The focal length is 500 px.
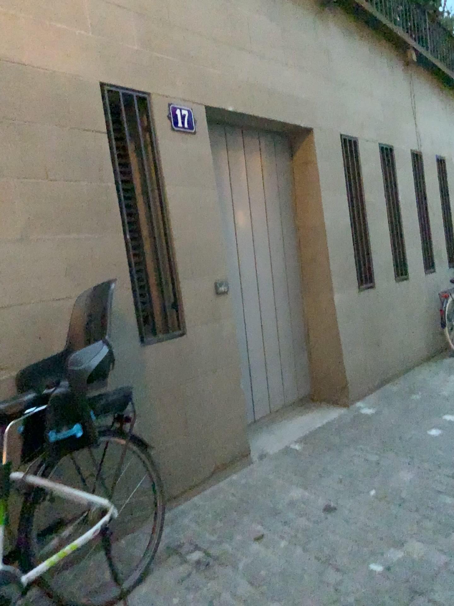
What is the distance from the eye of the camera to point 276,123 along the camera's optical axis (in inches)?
155

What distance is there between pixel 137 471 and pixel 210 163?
2.00 metres

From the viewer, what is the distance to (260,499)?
2812 millimetres

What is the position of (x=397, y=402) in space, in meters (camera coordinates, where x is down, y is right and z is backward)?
(0.91, 1.47, -4.32)

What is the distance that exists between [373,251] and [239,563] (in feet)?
11.3

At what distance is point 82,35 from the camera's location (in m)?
2.60

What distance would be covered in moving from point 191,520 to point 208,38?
9.77 ft

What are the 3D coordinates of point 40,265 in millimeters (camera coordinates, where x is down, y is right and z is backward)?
(-145, -861, -2328)

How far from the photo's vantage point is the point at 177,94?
309 cm

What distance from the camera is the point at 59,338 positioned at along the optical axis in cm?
237

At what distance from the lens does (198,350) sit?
10.1 feet

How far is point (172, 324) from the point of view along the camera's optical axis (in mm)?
2992

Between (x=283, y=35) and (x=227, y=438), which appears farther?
(x=283, y=35)

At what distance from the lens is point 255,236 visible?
4.00 m

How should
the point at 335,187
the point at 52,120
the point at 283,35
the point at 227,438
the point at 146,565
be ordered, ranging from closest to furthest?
the point at 146,565 → the point at 52,120 → the point at 227,438 → the point at 283,35 → the point at 335,187

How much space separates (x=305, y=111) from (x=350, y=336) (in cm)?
196

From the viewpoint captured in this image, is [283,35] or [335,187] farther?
[335,187]

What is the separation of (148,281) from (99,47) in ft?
4.23

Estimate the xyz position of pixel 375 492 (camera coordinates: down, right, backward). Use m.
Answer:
(1.09, 0.83, -2.80)

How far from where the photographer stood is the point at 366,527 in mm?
2455

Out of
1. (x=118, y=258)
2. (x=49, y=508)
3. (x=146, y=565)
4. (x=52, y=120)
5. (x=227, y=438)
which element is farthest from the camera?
(x=227, y=438)

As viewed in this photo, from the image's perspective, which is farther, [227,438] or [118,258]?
[227,438]

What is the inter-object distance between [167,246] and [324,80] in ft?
8.24
